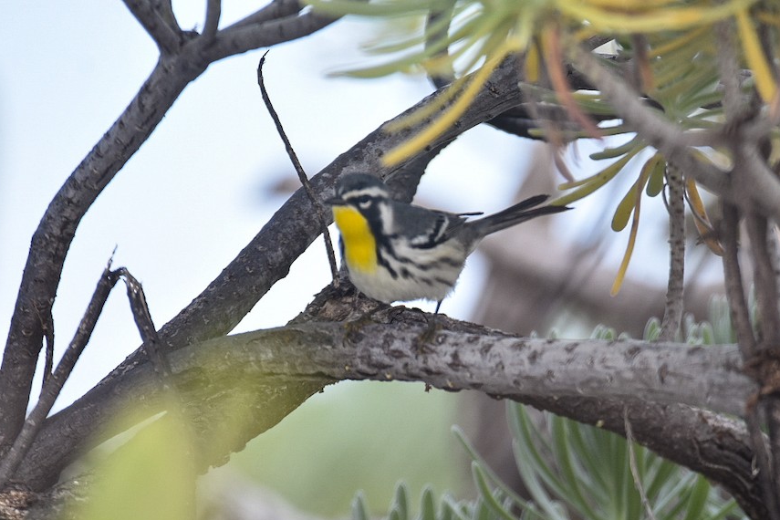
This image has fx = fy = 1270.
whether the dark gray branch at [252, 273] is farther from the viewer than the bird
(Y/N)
N

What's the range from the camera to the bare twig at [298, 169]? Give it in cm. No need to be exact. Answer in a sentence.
Looking through the camera, the bare twig at [298, 169] is about 59 centimetres away.

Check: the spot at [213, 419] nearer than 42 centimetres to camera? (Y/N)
N

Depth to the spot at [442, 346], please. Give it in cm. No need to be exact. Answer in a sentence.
The image puts the spot at [442, 346] at a depth of 55 centimetres.

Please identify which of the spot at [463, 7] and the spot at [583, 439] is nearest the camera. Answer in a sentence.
Out of the spot at [463, 7] and the spot at [583, 439], closest to the camera is the spot at [463, 7].

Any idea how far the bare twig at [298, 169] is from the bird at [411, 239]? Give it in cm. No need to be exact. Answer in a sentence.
The vector from the bare twig at [298, 169] to the bird at [411, 239] has a length of 17 centimetres.

